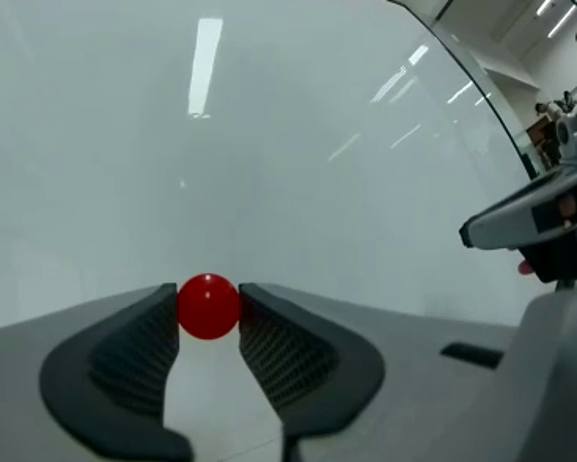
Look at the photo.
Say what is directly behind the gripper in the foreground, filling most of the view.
a glossy white surface
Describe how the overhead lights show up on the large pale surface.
as bright white streaks of glare
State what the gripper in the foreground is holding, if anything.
It is holding a shiny red ball-shaped object between its two black fingers.
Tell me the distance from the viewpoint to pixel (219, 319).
10.8 cm
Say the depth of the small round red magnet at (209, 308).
10.6 cm
